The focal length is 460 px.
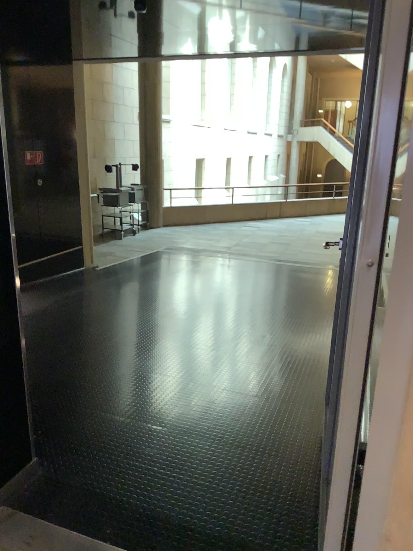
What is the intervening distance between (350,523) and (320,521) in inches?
5.7

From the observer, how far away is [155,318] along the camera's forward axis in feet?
14.8

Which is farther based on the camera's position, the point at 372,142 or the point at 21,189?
the point at 21,189

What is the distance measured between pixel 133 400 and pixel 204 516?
3.61 ft

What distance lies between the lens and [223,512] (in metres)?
2.01

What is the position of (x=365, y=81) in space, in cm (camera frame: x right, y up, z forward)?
(58, 70, 167)

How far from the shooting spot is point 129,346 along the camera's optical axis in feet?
12.6

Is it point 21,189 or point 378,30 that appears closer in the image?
point 378,30

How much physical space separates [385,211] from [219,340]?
10.1ft

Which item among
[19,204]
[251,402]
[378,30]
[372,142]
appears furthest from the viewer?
[251,402]

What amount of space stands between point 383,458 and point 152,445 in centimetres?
158

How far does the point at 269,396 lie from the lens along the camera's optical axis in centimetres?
310

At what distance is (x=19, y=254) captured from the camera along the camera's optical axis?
1952 mm

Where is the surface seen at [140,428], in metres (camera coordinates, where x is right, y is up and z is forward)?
(-0.39, -0.89, 2.63)

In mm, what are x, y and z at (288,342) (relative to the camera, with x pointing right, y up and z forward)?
(711, -601, 4020)

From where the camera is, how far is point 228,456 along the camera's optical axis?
2414 mm

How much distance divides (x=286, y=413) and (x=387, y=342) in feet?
6.31

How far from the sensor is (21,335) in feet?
6.62

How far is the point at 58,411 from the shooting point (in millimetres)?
2725

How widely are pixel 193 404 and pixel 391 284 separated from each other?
212cm

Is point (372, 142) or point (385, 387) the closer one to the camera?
point (385, 387)

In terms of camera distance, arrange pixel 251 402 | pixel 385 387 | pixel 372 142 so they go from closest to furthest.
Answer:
pixel 385 387, pixel 372 142, pixel 251 402

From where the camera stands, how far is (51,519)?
6.38ft
